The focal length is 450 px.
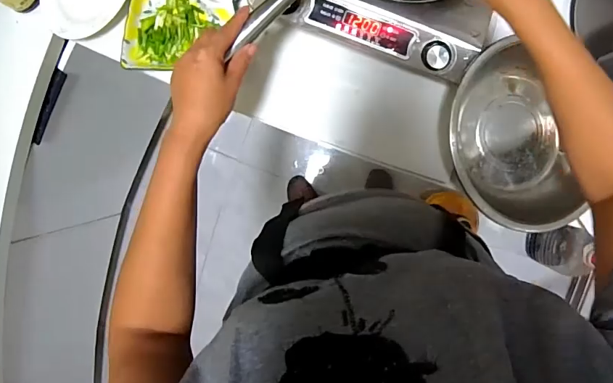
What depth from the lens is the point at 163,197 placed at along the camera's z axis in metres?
0.424

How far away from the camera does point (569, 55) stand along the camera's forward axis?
0.332 meters

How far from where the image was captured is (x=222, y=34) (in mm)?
455

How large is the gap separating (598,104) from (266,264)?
1.104ft

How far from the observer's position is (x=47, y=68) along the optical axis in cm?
70.0

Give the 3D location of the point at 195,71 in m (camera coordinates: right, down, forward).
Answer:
(-0.116, -0.117, 0.437)

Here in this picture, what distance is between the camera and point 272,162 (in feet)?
4.687

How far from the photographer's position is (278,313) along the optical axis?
31.2 cm

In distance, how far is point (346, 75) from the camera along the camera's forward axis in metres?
0.638

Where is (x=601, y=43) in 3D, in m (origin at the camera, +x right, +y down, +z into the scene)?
(0.448, -0.210, 0.544)

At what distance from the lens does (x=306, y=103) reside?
0.654m

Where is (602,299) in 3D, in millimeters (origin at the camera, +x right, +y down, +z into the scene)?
(196, 88, 255)

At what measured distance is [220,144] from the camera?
1428 mm
